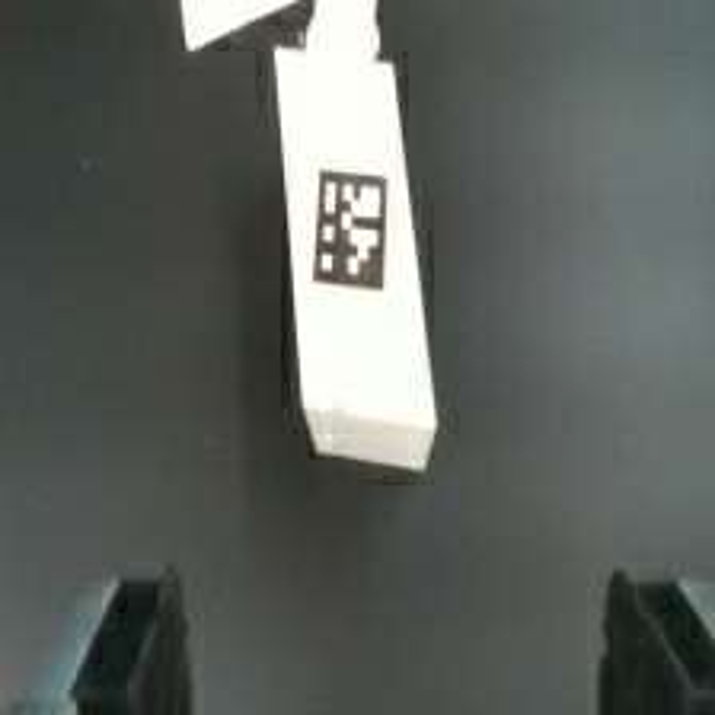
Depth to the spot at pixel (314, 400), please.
0.131 m.
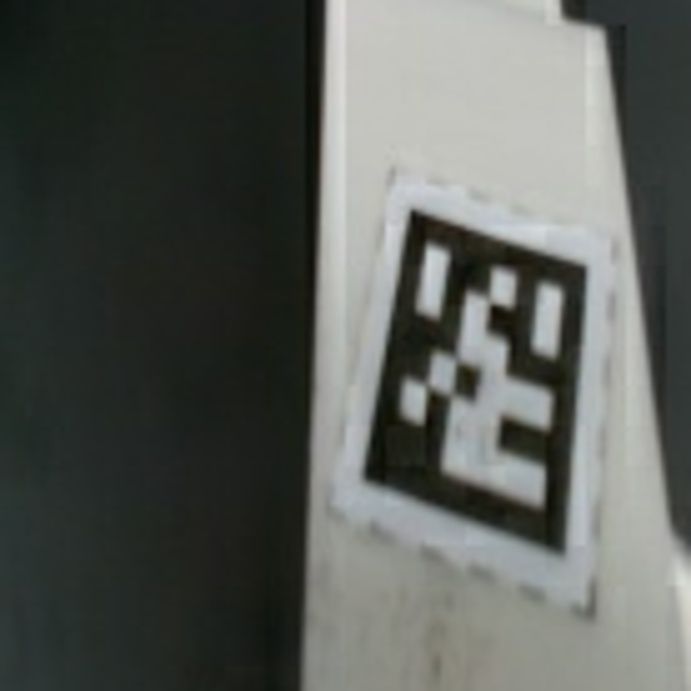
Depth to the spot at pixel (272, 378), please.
0.178 m.
